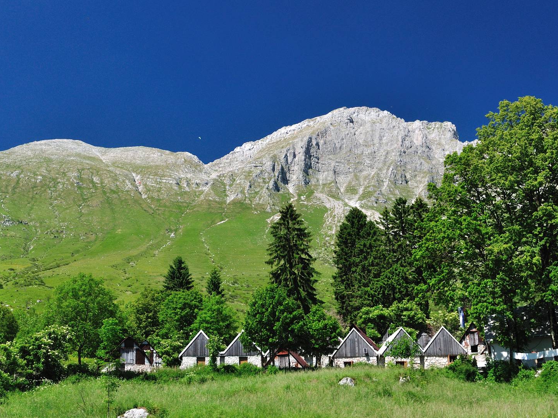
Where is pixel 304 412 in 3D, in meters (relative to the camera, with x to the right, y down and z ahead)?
(0.94, 7.81, 16.71)

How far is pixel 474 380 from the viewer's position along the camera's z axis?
28447 mm

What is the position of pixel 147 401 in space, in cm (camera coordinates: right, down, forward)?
(-572, 839, 1838)

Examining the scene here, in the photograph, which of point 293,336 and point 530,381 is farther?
point 293,336

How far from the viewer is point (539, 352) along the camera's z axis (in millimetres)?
27711

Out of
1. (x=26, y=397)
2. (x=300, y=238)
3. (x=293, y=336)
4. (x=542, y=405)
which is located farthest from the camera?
(x=300, y=238)

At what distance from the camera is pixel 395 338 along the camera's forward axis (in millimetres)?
43655

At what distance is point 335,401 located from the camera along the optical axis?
64.2 feet

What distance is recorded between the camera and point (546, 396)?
2012 centimetres

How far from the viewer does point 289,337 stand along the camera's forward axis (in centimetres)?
3706

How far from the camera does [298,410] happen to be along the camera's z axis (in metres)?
17.2

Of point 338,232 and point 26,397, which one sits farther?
point 338,232

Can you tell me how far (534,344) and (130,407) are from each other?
26.3 meters

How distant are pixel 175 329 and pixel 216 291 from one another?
8654mm

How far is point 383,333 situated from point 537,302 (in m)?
23.9

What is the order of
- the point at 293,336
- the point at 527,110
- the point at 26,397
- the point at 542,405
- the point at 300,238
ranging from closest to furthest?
the point at 542,405 → the point at 26,397 → the point at 527,110 → the point at 293,336 → the point at 300,238

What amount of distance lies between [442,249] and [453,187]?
4.31m

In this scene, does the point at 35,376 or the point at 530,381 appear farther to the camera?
the point at 35,376

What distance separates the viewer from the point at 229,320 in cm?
5776

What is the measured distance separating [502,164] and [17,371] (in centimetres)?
3425

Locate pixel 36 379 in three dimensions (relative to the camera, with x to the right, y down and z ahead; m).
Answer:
(-17.65, 12.40, 30.12)

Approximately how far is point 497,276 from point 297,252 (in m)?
21.7

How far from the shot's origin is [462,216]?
2828cm
